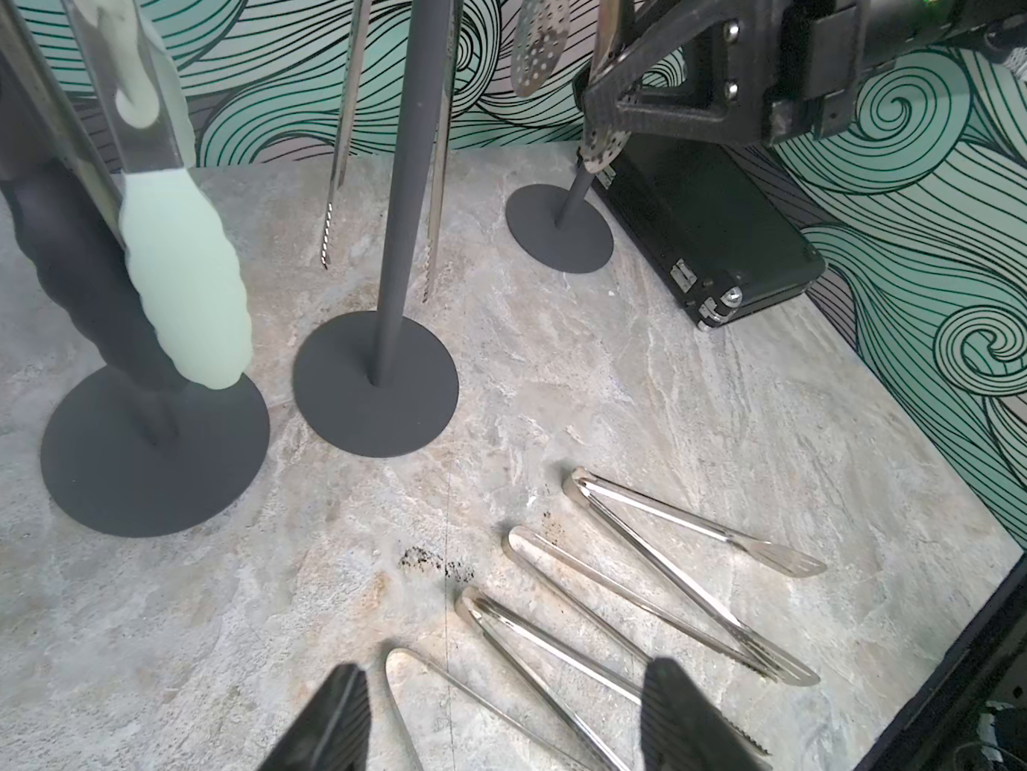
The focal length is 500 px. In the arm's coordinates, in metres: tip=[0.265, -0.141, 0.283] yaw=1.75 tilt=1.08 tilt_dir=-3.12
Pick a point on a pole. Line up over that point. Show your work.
Pole: pixel (431, 11)
Going straight down, the gripper lands at: (383, 726)
Gap right in the picture: about -0.034 m, ignoring height (the point only appears right of the landing spot because of the viewpoint)
Gap up in the picture: about 0.225 m
Picture right, in the arm's axes = (cos(yaw), sin(yaw)) = (cos(1.75), sin(1.75)) = (-0.178, 0.984)
Picture up, in the arm's axes = (-sin(yaw), cos(yaw)) = (-0.984, -0.178)
Move = gap right * picture right + gap up * picture up = -0.034 * (-0.178, 0.984) + 0.225 * (-0.984, -0.178) = (-0.215, -0.074) m
Goal = tip + move = (0.265, -0.141) + (-0.215, -0.074) = (0.050, -0.215) m
Length of the move = sqrt((-0.215)^2 + (-0.074)^2) = 0.227 m
Lined up before moving (within 0.02 m)? 0.227 >= 0.02, so no
